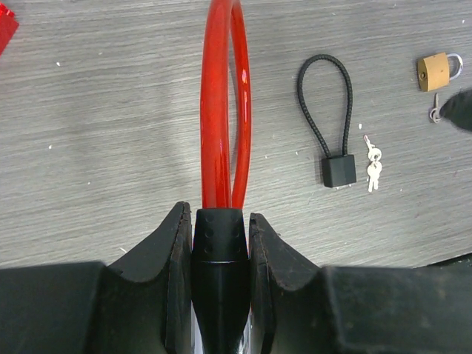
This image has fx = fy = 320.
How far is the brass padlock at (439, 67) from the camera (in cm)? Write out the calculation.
Real size ≈ 3.7 cm
Endpoints: (435, 54), (445, 85)
Apparent size = sqrt((445 - 435)^2 + (85 - 54)^2) = 33 px
Depth = focal length * real size / apparent size = 320 * 3.7 / 33 = 35.9 cm
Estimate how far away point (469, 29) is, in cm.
36.8
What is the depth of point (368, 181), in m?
0.369
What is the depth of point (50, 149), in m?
0.287
